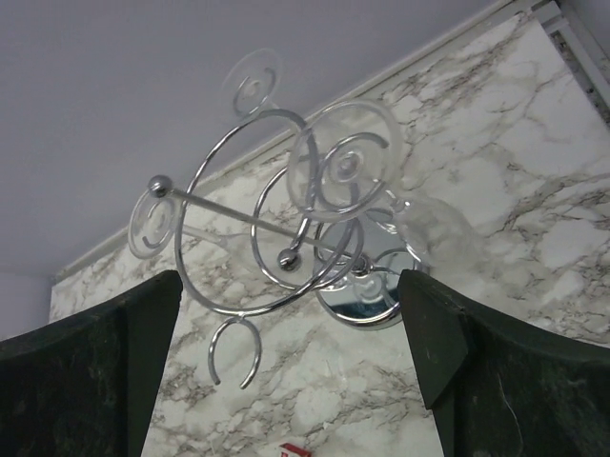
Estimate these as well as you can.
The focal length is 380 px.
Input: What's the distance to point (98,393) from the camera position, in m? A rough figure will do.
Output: 0.09 meters.
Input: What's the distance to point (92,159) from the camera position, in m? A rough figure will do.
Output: 0.59 meters.
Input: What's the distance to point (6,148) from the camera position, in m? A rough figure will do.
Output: 0.53 meters.
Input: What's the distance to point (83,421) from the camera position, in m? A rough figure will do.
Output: 0.08 meters.
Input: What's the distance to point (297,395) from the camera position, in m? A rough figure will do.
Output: 0.47 meters.
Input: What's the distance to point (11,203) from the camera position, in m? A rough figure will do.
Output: 0.66 meters.
